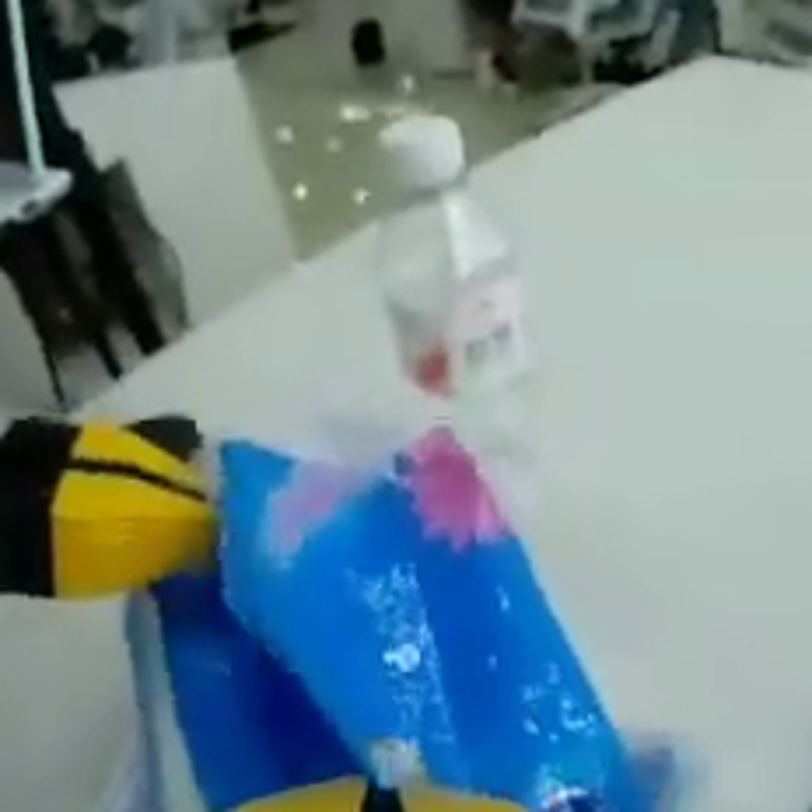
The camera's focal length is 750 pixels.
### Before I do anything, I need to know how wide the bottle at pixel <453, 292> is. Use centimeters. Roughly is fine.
6 cm or so.

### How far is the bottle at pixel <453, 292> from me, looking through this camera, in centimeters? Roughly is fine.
Somewhere near 29 cm.

